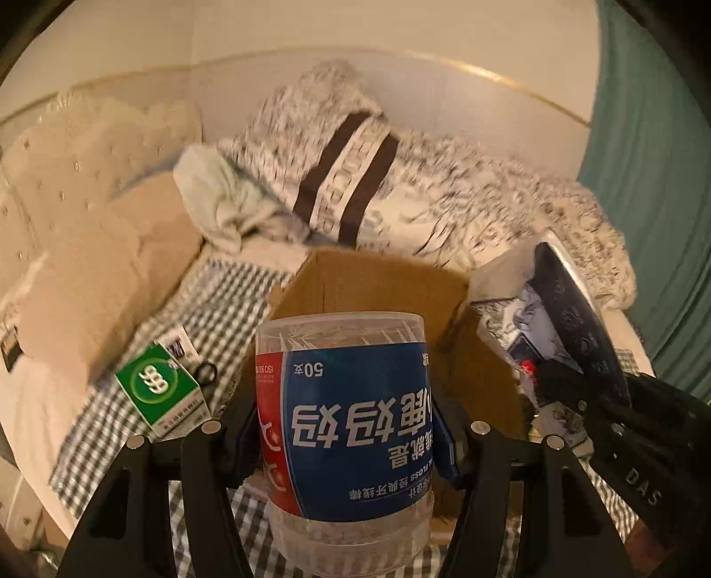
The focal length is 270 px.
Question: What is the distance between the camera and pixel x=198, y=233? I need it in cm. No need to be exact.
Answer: The depth is 53 cm.

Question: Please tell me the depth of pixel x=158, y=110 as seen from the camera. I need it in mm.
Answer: 846 mm.

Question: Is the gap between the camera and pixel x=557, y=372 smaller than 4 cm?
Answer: No

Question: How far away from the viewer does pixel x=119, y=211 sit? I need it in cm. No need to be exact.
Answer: Pixel x=119, y=211 sits about 43 cm away.

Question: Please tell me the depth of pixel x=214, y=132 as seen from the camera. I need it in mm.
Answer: Roughly 1175 mm from the viewpoint.

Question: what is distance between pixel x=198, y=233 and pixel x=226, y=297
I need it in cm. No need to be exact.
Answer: It's about 19 cm.

